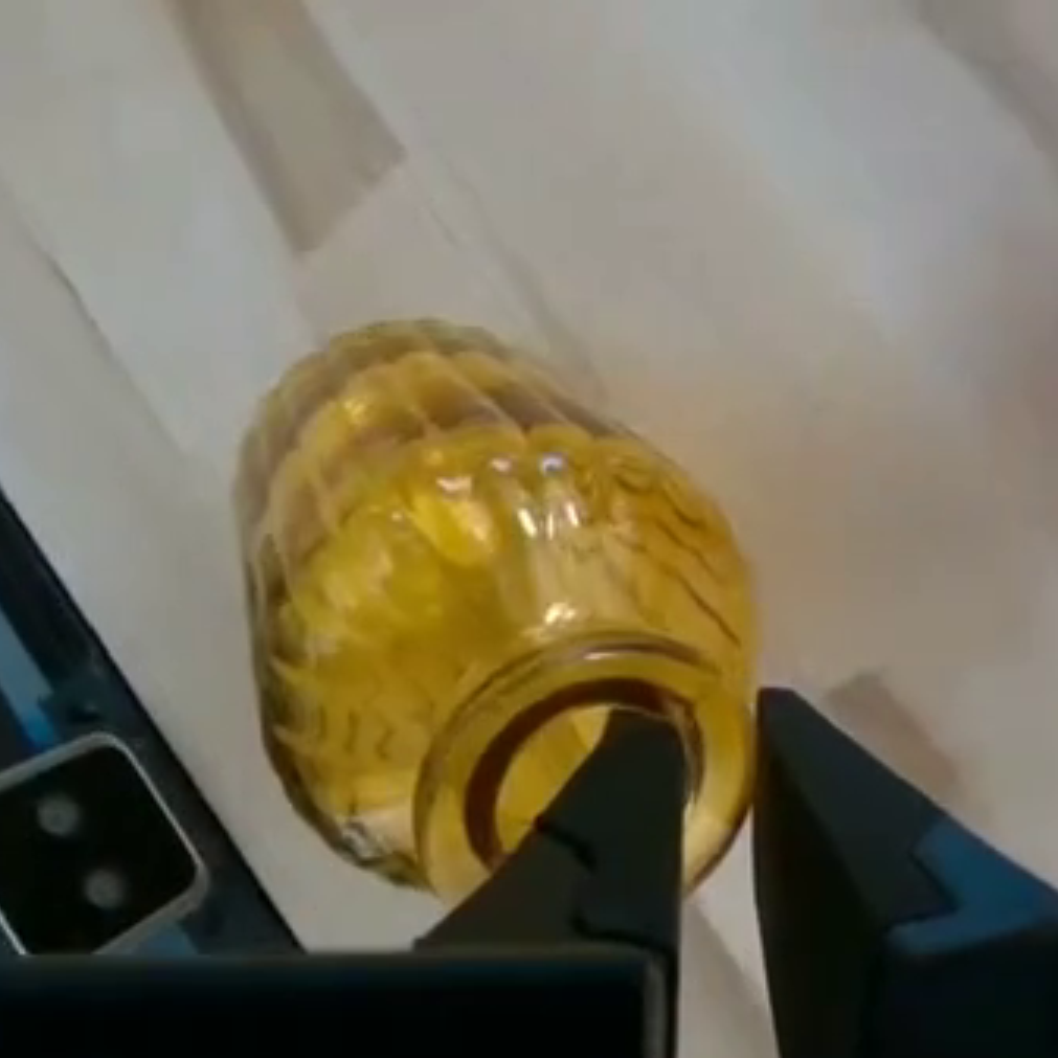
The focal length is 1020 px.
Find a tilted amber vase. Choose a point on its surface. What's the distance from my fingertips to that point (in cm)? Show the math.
Where the fingertips would meet: at (714, 740), depth ~ 10.9 cm
Tilted amber vase: at (485, 642), depth ~ 10.0 cm
Ahead = object depth - fingertip depth = 10.0 - 10.9 = -0.9 cm
Right of the fingertips ~ -2.3 cm
Down from the fingertips ~ -1.1 cm
Distance = sqrt(ahead**2 + right**2 + down**2) = sqrt((-0.9)**2 + (-2.3)**2 + (-1.1)**2) = 2.7 cm
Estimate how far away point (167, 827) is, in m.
0.23
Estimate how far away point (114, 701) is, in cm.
24.5
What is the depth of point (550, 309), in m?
0.19
